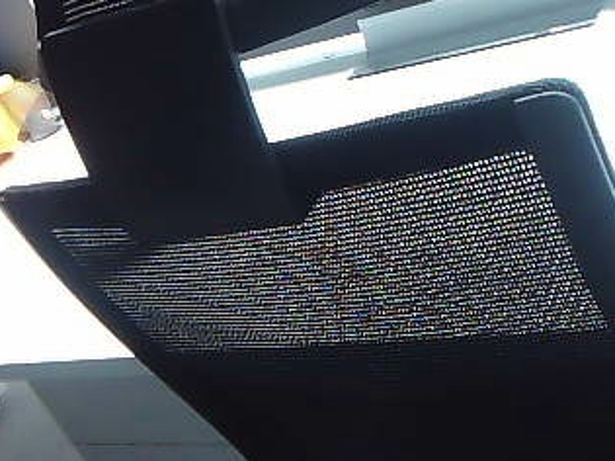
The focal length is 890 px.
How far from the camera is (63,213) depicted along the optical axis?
63.1cm

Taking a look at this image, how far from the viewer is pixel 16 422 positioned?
2.558 meters

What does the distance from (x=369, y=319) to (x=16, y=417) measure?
218.7 cm

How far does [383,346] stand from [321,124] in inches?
23.40

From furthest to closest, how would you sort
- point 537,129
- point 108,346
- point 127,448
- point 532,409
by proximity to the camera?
point 127,448 > point 108,346 > point 532,409 > point 537,129

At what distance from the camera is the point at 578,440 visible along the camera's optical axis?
63.7 centimetres

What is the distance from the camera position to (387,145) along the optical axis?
47.3 cm

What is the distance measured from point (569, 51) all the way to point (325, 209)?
622 millimetres

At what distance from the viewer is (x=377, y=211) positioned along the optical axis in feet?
1.713

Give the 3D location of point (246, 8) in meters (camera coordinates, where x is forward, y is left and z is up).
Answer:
(0.501, 0.034, 0.125)

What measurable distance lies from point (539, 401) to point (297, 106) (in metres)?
0.739

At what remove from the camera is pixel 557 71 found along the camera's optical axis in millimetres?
1001

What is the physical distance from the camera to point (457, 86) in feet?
3.572

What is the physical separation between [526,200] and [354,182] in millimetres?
96

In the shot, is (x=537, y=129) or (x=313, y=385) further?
(x=313, y=385)

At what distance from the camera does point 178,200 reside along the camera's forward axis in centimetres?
52.7

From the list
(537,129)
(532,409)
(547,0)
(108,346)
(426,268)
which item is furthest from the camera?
(547,0)

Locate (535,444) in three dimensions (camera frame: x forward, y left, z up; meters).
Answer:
(0.656, -0.169, -0.158)

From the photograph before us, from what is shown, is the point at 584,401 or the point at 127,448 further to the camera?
the point at 127,448

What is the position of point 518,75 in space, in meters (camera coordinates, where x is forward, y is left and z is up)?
(1.038, -0.252, 0.186)

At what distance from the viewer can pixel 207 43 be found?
1.519ft

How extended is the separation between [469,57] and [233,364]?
61.4 centimetres
